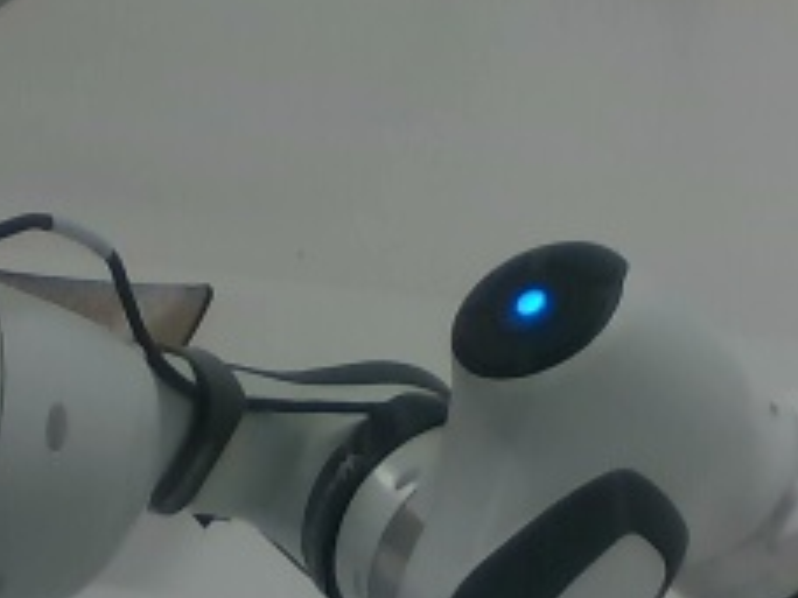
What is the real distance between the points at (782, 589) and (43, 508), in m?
0.348
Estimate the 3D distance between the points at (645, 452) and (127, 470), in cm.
21.9
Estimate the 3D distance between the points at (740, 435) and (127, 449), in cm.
26.5
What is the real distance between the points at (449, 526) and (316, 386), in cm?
10.8
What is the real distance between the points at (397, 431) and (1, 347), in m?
0.237
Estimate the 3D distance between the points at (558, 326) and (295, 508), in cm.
15.0
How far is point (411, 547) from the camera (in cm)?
80.1
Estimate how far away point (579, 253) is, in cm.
79.1
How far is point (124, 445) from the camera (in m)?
0.668
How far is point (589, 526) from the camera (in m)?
0.777
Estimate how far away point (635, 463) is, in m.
0.786
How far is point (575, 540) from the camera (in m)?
0.776
